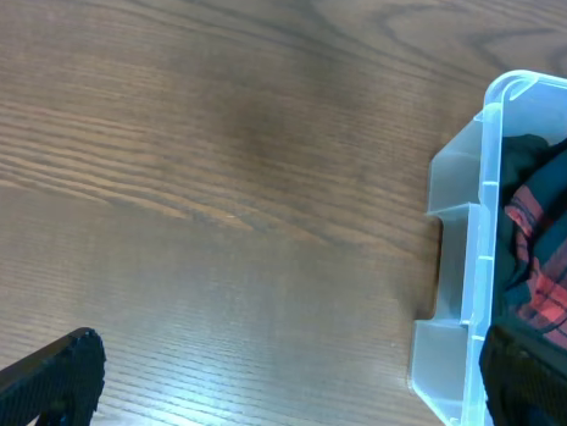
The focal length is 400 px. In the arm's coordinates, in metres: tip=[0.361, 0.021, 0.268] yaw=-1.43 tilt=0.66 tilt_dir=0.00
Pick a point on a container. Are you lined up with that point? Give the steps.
Container: pixel (552, 108)
Where the gripper would land if lowered vertically: (248, 302)
Offset right in the picture ≈ 0.227 m
Offset up in the picture ≈ 0.153 m
Picture right, in the arm's axes = (cos(yaw), sin(yaw)) = (cos(-1.43), sin(-1.43)) = (0.140, -0.990)
Picture up, in the arm's axes = (-sin(yaw), cos(yaw)) = (0.990, 0.140)
Move = offset right · picture right + offset up · picture up = 0.227 · (0.140, -0.990) + 0.153 · (0.990, 0.140) = (0.183, -0.203) m
New position = tip + move = (0.361, 0.021) + (0.183, -0.203) = (0.544, -0.182) m
Length of the move = √(0.183² + (-0.203)²) = 0.273 m
Lined up (within 0.02 m)? 0.273 ≥ 0.02, so no
